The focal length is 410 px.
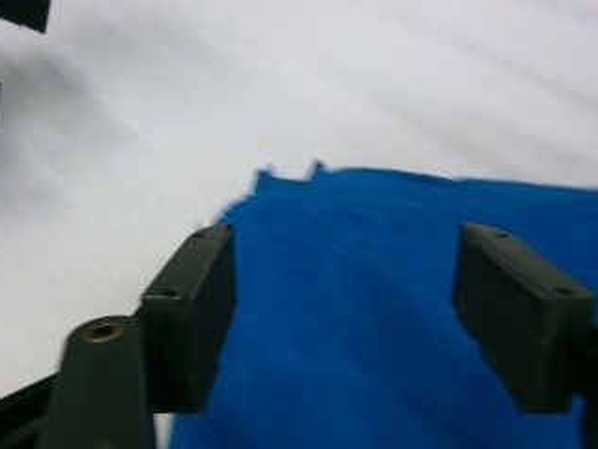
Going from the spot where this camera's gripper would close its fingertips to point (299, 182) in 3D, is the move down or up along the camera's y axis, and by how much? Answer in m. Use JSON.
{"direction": "up", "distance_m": 0.026}

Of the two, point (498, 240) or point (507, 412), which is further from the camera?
point (507, 412)

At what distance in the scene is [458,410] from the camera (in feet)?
0.42

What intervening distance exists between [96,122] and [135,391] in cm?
22.1

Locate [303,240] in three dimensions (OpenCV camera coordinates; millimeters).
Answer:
(2, 6, 166)

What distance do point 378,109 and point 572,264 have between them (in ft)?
0.38

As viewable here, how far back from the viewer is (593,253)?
0.496ft

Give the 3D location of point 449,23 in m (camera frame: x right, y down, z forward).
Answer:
(0.091, -0.122, 0.242)

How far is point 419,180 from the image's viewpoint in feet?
0.59

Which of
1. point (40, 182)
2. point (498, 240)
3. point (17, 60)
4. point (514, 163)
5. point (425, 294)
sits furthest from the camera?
point (17, 60)

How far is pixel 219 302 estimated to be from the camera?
0.09 metres

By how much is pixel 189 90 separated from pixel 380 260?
15.7cm

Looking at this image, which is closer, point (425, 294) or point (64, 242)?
point (425, 294)

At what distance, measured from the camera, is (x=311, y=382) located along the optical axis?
0.14 m

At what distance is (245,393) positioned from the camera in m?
0.14

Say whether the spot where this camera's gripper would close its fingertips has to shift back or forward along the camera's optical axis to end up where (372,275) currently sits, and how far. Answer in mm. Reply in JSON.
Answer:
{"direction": "forward", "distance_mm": 42}

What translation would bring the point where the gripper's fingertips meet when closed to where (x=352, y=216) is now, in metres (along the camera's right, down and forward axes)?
(0.010, -0.010, 0.057)

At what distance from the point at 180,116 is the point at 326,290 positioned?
0.14m

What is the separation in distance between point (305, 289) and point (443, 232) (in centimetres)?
6.0

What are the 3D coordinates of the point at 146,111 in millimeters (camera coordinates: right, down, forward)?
(-87, -65, 235)

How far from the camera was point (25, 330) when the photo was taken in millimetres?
170

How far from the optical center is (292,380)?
0.455ft

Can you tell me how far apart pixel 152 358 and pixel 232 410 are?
7.9cm

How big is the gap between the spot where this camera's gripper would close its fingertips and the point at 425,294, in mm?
53

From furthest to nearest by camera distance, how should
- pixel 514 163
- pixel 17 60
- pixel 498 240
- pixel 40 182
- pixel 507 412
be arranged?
pixel 17 60 > pixel 40 182 > pixel 514 163 > pixel 507 412 > pixel 498 240

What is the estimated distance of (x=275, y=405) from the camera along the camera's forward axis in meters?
0.14
